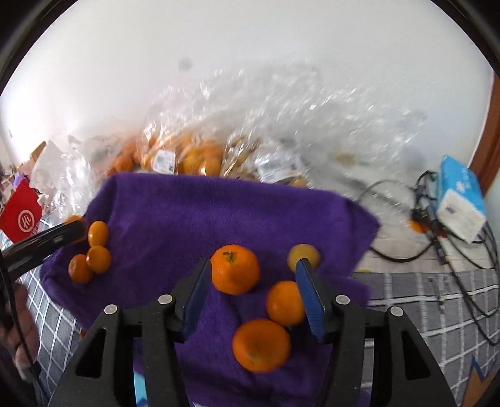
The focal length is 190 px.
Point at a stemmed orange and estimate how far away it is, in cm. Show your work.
Position in the image: (234, 269)
Opposite edges: (233, 244), (237, 295)
Apparent size = sqrt((237 - 233)^2 + (295 - 244)^2) = 51 px
Actual size: about 4.2 cm
Distance from the camera = focal length * actual size / apparent size = 190 * 4.2 / 51 = 15.6 cm
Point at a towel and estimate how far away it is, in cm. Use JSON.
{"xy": [218, 215], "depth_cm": 21.8}
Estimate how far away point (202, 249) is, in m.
0.19
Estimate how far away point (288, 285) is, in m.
0.14
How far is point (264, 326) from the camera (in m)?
0.12
